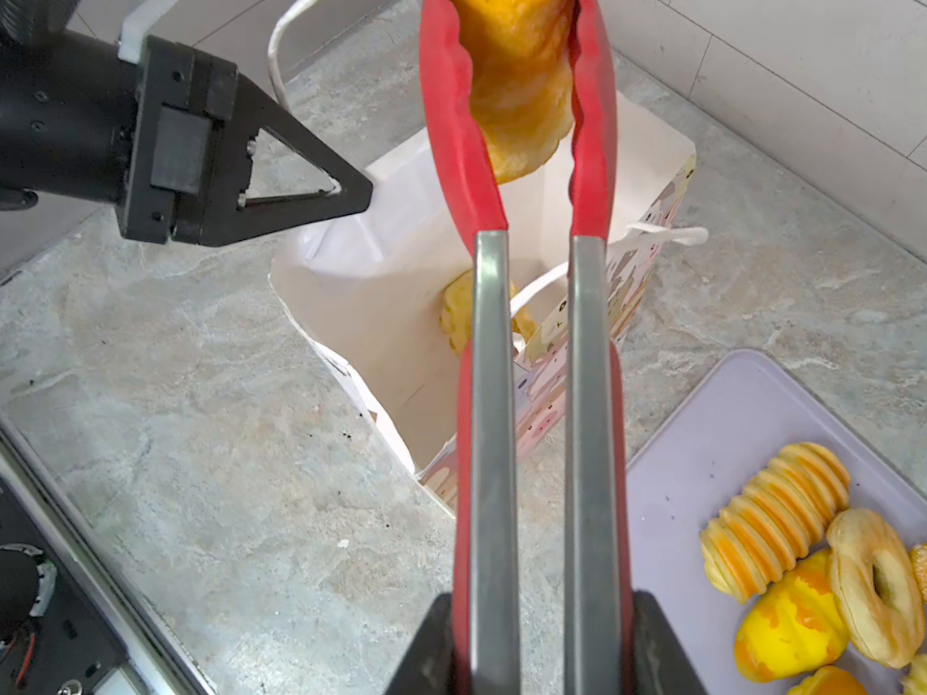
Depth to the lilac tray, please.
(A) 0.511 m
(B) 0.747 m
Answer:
(A)
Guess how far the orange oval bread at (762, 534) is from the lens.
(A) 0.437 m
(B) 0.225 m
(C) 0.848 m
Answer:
(A)
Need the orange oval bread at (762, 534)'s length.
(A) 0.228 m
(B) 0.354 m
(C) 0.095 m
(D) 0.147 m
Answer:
(D)
